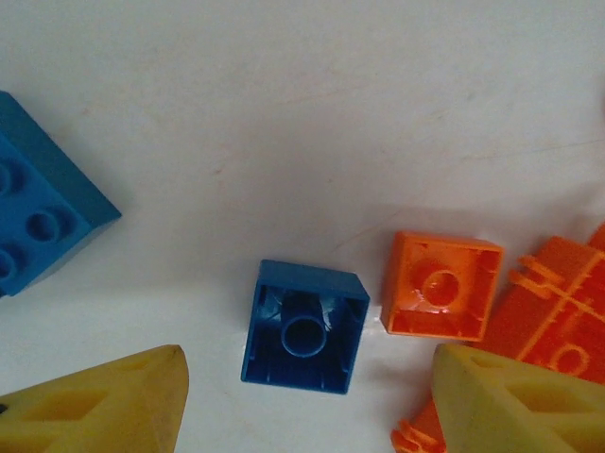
<question>Distance from the orange square lego near column 440, row 297 to the small blue lego near column 304, row 326? [centimetres] Roughly is fine. Format: JSON</question>
<answer>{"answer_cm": 4}</answer>
<question>Distance from the surface at column 455, row 426 to the surface at column 361, row 346? [centimetres] Roughly is fine. Format: JSON</question>
<answer>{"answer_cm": 5}</answer>
<question>Distance from the surface at column 446, row 226 to the surface at column 76, row 328? [centimetres] Roughly is fine. Format: JSON</question>
<answer>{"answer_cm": 13}</answer>
